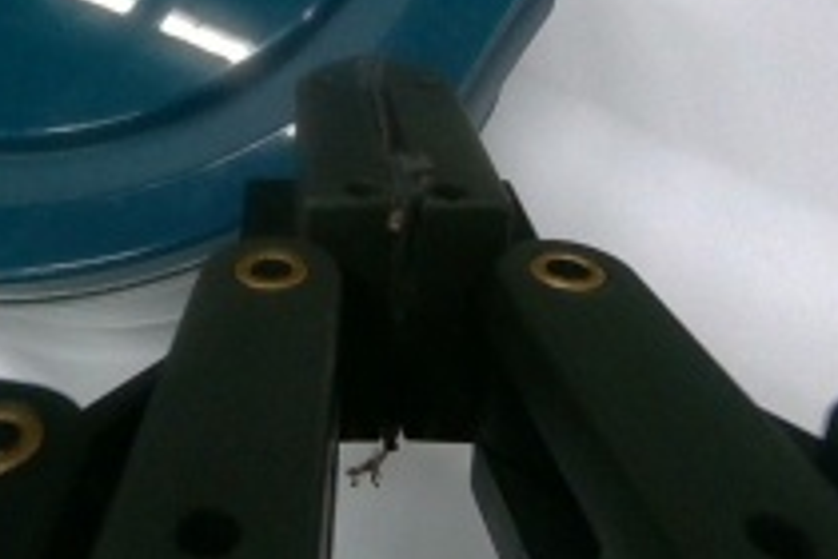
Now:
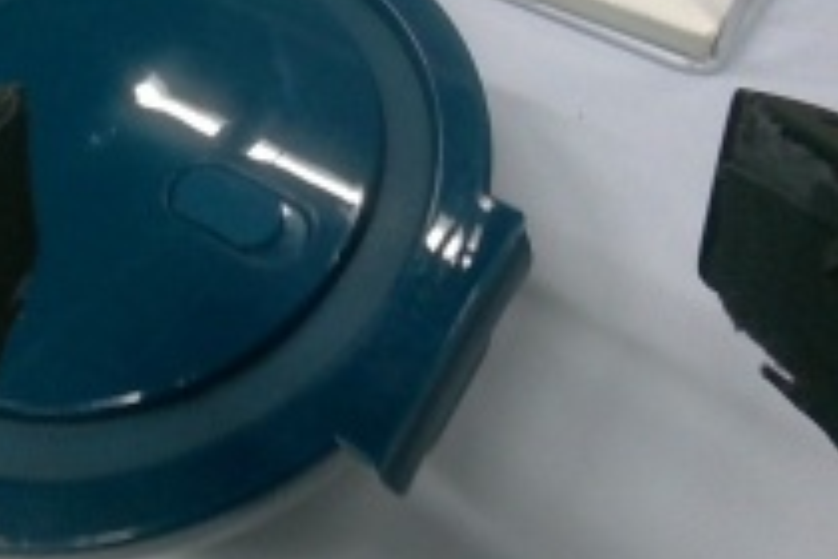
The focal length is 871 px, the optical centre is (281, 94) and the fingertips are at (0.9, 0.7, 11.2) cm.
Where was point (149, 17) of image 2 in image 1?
out of view
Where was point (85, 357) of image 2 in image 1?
[55, 81]
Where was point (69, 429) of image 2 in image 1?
[28, 155]
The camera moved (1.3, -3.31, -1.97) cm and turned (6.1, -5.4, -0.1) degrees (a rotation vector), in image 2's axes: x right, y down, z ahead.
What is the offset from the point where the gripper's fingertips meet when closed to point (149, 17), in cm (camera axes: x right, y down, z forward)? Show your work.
Same point in image 1: out of view, so can't triangulate
Estimated depth ≈ 19.0 cm
Right of the camera = (x - centre x) · depth / focal length = (149 - 281) · 19.0 / 871 = -2.9 cm
Down from the camera = (y - centre y) · depth / focal length = (17 - 94) · 19.0 / 871 = -1.7 cm
From the fingertips = (right, down, depth) - fingertips = (-2.9, -1.7, 19.0) - (0.9, 0.7, 11.2) = (-3.8, -2.4, 7.8) cm
Would closing now pinch that exact spot? no
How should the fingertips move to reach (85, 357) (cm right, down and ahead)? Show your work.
Same point in image 1: (55, 81)
Lens distortion: small
With the camera's turn undone = (55, 81) rotated by (-6.1, 5.4, 0.1) degrees = (140, 173)
Shift in y = 173 - 357 = -184 px
Pixels from centre = 173 - 94 = 79 px
Depth = (focal length · move down - pixels from centre · move ahead) / shift = (871 · (-3.31) - 79 · (-1.97)) / (-184) = (-2883.01 - (-155.63)) / (-184) = -2727.38 / (-184) = 14.8 cm
Right of the camera = (x - centre x) · depth / focal length = (85 - 281) · 14.8 / 871 = -3.3 cm
Down from the camera = (y - centre y) · depth / focal length = (357 - 94) · 14.8 / 871 = 4.5 cm
From the fingertips = (right, down, depth) - fingertips = (-3.3, 4.5, 14.8) - (0.9, 0.7, 11.2) = (-4.2, 3.8, 3.6) cm
Would closing now pinch that exact spot? no
